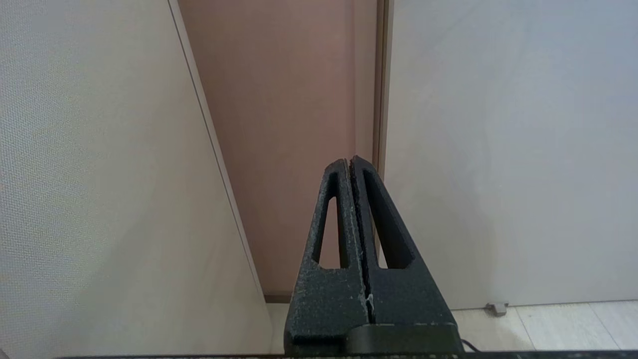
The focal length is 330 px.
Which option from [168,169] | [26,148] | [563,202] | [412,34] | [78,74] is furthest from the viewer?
[563,202]

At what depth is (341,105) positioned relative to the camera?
0.59m

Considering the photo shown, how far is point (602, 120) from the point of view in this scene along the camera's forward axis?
20.76 inches

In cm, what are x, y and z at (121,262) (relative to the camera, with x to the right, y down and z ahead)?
(-17.9, 7.0, 29.0)

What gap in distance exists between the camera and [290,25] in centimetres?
51.9

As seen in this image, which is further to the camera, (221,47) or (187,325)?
(221,47)

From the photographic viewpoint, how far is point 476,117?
0.53 metres

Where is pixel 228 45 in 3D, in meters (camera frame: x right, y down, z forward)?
(-0.154, -0.233, 0.540)

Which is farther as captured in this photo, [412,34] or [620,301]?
[620,301]

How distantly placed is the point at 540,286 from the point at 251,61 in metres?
0.84

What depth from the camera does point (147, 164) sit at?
1.091 ft

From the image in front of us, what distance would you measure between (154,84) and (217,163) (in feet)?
0.55

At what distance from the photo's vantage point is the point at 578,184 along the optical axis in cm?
60.4

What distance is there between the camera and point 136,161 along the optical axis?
31.6 cm

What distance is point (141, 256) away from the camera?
31.7 cm

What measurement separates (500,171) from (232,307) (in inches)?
20.82

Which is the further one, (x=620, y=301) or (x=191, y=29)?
(x=620, y=301)

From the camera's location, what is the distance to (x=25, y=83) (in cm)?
21.3

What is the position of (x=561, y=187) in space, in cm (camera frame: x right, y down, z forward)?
(46.0, 0.7, 61.0)

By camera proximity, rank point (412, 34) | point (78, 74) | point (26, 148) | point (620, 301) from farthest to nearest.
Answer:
point (620, 301), point (412, 34), point (78, 74), point (26, 148)

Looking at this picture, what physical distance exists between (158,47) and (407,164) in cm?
42.7

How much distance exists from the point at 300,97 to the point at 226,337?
42.1 cm

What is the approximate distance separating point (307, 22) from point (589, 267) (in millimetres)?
813
